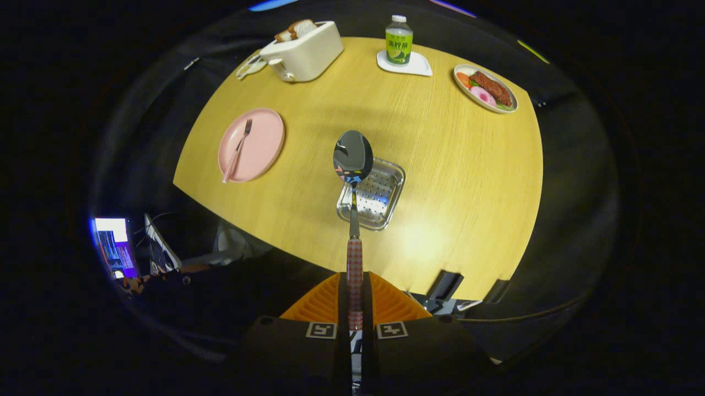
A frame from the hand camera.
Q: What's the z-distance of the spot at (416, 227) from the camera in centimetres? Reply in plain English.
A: Estimated at 32.3 cm.
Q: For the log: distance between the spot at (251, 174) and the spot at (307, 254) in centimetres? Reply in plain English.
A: My estimate is 24.5 cm.
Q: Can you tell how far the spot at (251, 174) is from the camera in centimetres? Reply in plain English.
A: About 36.3 cm.
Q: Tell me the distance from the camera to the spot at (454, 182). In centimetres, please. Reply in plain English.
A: It's about 31.3 cm away.
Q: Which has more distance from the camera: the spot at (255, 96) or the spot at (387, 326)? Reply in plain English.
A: The spot at (255, 96) lies farther out.
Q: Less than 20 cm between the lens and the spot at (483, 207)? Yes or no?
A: No
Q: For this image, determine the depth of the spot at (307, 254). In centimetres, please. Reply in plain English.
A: It's about 35.5 cm away.
